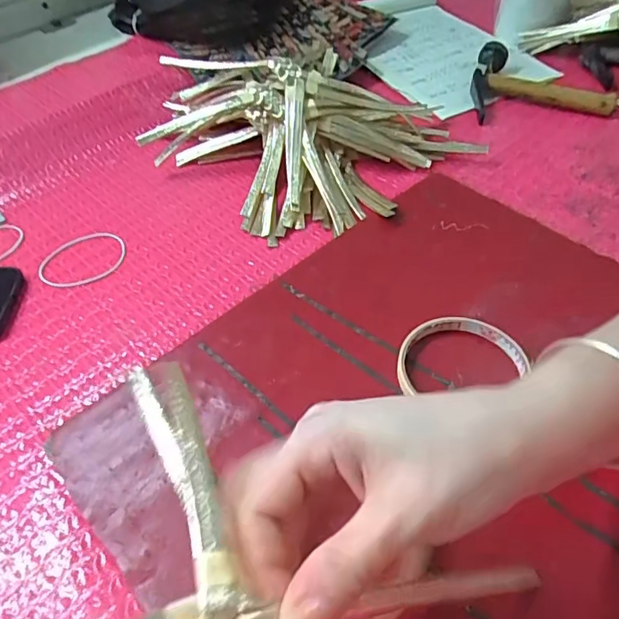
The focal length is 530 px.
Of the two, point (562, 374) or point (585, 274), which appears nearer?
point (562, 374)

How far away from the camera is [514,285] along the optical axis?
1.294 feet

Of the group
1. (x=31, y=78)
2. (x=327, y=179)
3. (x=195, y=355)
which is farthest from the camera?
(x=31, y=78)

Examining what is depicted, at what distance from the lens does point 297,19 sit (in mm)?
701

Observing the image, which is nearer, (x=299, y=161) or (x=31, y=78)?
(x=299, y=161)

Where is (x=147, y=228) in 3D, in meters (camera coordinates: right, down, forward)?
(-0.150, -0.075, 0.486)

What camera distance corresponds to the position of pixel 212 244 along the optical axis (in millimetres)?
469

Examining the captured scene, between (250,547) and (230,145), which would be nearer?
(250,547)

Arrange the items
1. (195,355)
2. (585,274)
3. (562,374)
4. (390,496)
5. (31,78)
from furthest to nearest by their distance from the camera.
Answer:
1. (31,78)
2. (585,274)
3. (195,355)
4. (562,374)
5. (390,496)

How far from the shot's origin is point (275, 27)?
67.5 cm

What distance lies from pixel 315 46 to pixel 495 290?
44.9 cm

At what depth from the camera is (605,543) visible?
10.58 inches

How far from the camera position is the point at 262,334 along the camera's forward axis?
37.2cm

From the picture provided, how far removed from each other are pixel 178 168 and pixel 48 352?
24.7 centimetres

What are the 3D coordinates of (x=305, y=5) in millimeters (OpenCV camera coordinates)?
(-6, -414, 716)

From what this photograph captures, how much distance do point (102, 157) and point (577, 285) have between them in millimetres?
478

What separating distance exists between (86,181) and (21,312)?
18.0 cm

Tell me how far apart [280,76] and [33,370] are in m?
0.346

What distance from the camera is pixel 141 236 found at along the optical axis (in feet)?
1.569

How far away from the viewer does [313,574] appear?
0.159 metres

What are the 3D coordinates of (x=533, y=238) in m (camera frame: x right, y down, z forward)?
(0.183, -0.058, 0.430)

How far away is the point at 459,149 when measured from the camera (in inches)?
21.18

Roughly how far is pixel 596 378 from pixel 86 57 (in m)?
0.676
